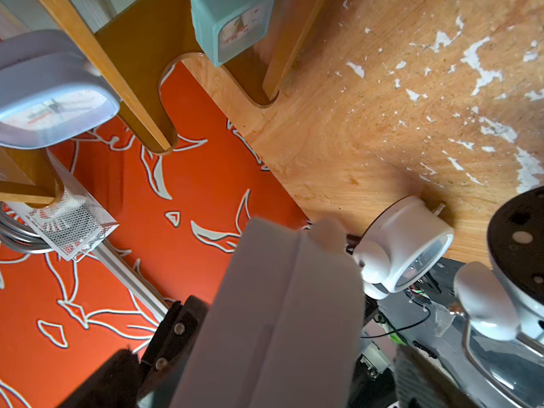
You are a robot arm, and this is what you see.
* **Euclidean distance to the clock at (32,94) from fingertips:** 8.0in
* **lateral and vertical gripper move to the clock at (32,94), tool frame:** 5.8in left and 2.5in up
